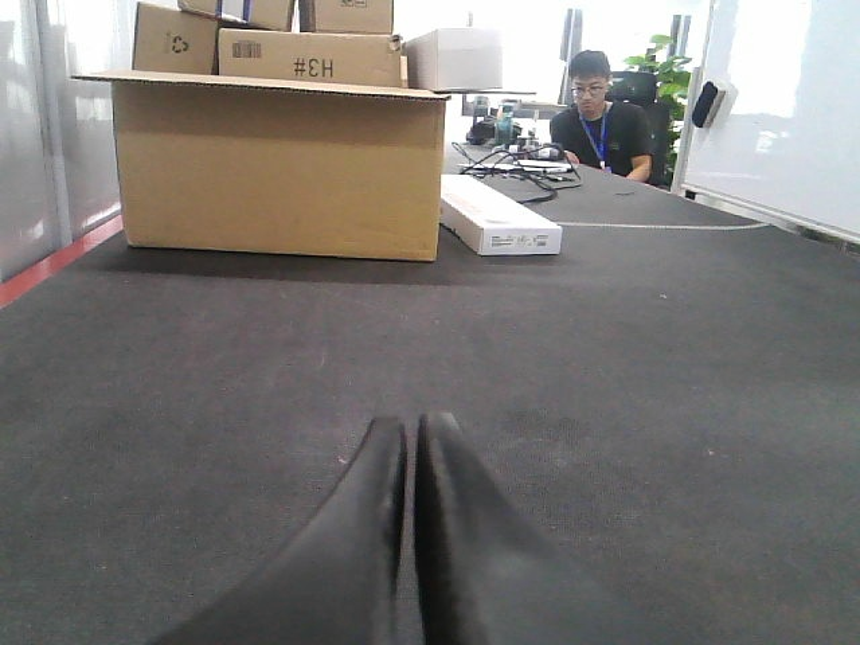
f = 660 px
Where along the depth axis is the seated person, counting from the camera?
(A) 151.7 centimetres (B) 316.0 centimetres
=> B
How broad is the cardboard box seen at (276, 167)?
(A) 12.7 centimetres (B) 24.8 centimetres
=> B
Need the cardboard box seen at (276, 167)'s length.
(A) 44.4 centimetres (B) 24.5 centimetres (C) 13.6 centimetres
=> A
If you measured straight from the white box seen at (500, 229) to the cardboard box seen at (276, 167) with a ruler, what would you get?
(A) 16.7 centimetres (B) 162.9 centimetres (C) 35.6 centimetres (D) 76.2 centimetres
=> C
